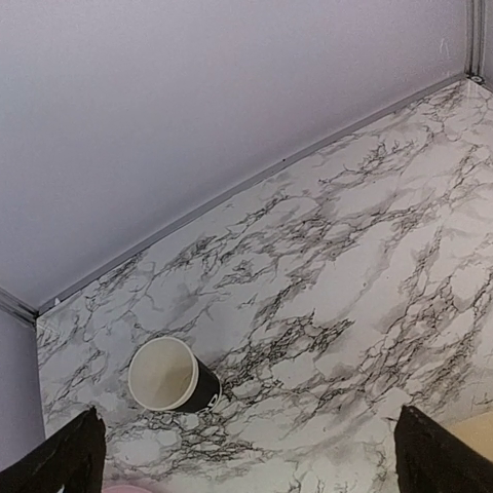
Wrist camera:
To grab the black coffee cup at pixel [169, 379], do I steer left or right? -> left
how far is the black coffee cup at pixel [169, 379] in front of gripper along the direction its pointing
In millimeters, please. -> ~215 mm
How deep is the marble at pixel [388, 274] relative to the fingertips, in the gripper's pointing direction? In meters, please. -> ~0.336 m
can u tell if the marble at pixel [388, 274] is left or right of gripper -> right
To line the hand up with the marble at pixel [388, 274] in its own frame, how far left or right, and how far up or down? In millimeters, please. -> 195 mm to the right; 127 mm down
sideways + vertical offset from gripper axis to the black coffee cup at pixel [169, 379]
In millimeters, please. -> 88 mm to the left; 197 mm down
